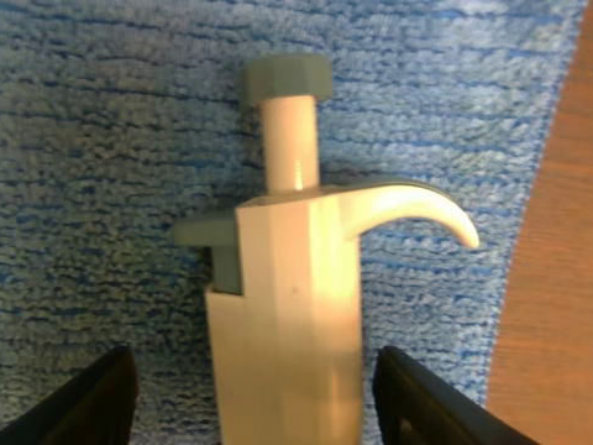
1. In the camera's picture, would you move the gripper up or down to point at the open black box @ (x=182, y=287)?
I'd need a view that shows the open black box, and this one doesn't.
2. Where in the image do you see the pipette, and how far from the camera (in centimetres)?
(x=284, y=322), 7.8 centimetres
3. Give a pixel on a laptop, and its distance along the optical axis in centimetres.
This photo doesn't show any laptop.
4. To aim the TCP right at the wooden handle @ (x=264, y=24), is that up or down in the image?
I can't answer that: there isn't a wooden handle in the photo.
